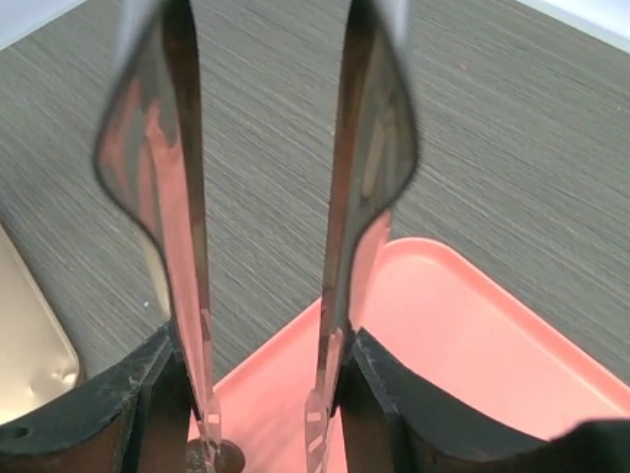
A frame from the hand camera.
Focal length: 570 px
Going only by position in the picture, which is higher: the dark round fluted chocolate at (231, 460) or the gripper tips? In the picture, the gripper tips appear higher than the dark round fluted chocolate at (231, 460).
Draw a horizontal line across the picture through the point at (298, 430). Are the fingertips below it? No.
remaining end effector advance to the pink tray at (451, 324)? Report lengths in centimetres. About 11.1 centimetres.
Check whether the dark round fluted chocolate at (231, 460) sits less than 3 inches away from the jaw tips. no
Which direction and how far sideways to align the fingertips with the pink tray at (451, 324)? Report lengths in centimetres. From here, 10.6 centimetres to the right.
